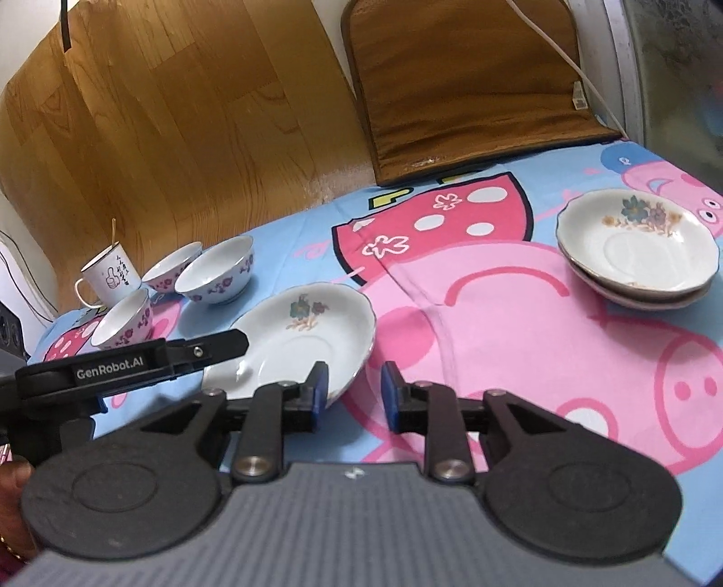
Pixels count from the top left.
**Question:** Checking: how far is the spot at 582,401 from my camera right now? [cm] Round it. Say it as you would aloud.
**Answer:** Thirteen centimetres

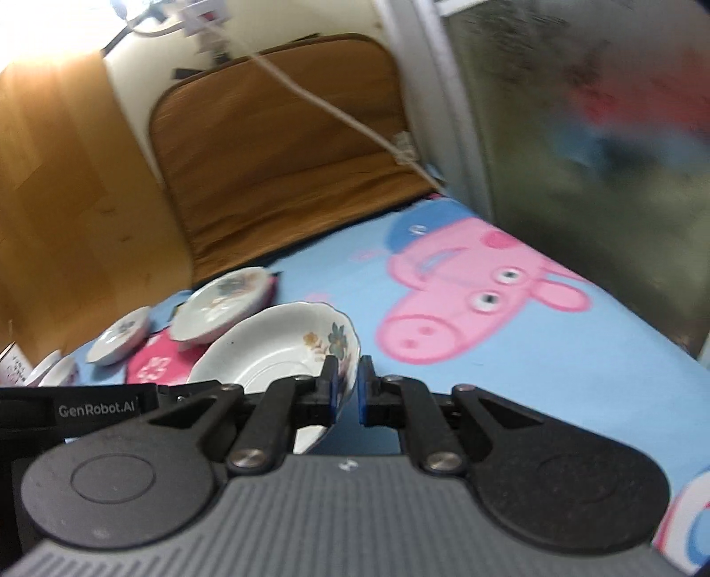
**Question:** Checking: how far is the spot at 411,343 from my camera right now? [cm] Round it. Say it as you would aloud.
**Answer:** Twenty centimetres

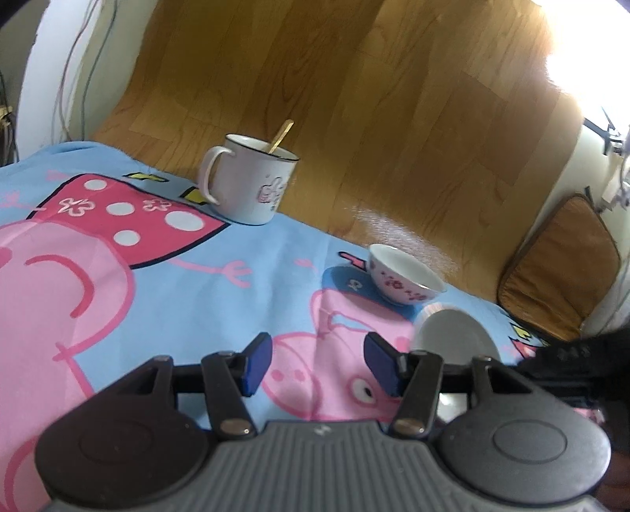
**Question:** Checking: how far is the spot at 172,113 from my camera right now? [cm] Round it. Say it as you would aloud.
**Answer:** Thirty-seven centimetres

